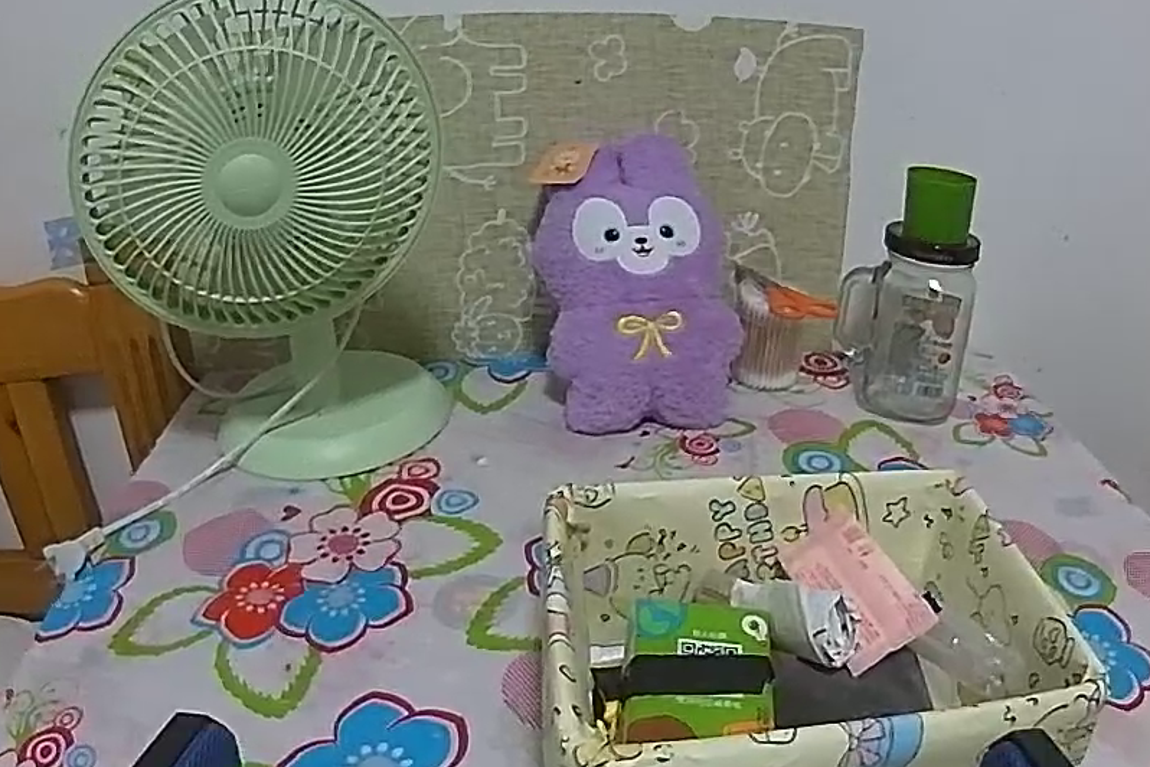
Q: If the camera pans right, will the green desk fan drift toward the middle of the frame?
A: no
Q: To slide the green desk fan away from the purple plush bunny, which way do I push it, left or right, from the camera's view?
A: left
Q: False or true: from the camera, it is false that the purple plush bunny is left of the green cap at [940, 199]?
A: false
